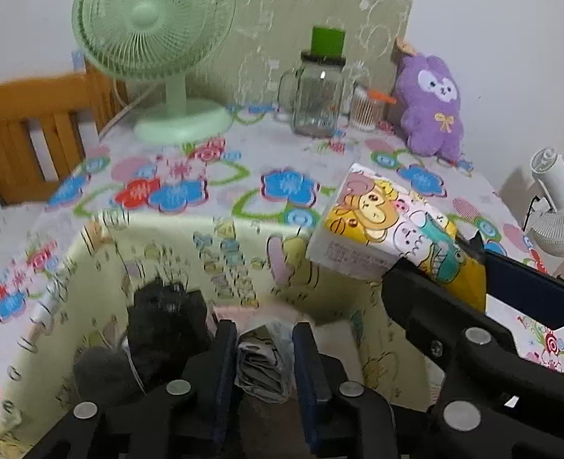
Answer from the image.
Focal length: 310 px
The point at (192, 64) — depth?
36 centimetres.

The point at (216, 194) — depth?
36 centimetres.

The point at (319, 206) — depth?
36 centimetres.

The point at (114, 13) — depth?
27 centimetres.

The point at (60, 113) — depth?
52 centimetres.

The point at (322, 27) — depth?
40 centimetres.

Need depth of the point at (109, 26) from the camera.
28 centimetres.

